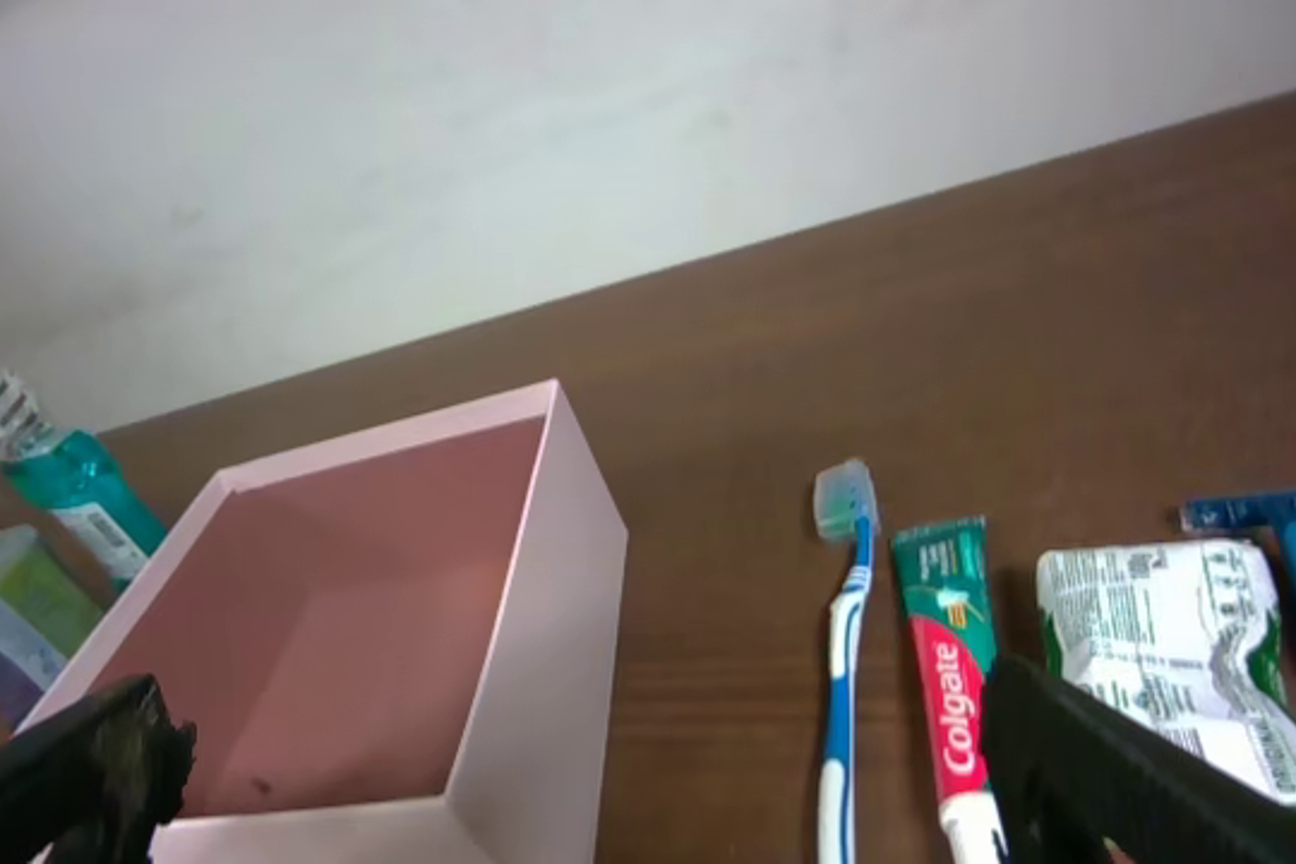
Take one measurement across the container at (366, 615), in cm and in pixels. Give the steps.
Physical size ≈ 21.6 cm
Edges: (104, 622), (615, 622)
Size in pixels = 615 - 104 = 511 px
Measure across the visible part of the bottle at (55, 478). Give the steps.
Physical size ≈ 4.9 cm
Edges: (33, 502), (95, 438)
Size in pixels = √((95 - 33)² + (502 - 438)²) = 89 px
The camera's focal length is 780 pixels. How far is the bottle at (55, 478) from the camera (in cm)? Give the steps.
Depth = focal length × physical size / size in pixels = 780 × 4.9 / 89 = 42.9 cm
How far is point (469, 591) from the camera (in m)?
0.39
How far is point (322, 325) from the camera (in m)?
0.73
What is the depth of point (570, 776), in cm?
25.9
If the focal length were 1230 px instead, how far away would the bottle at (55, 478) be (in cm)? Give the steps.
Depth = focal length × physical size / size in pixels = 1230 × 4.9 / 89 = 67.7 cm
